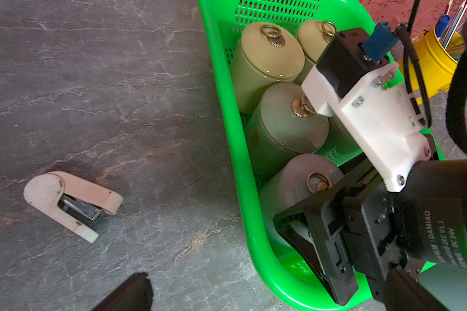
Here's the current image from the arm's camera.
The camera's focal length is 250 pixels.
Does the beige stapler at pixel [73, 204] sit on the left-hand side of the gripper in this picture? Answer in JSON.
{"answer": true}

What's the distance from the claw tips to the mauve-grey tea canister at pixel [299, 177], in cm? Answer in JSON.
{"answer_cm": 13.2}

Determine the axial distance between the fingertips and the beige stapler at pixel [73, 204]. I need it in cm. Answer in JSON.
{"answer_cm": 10.6}

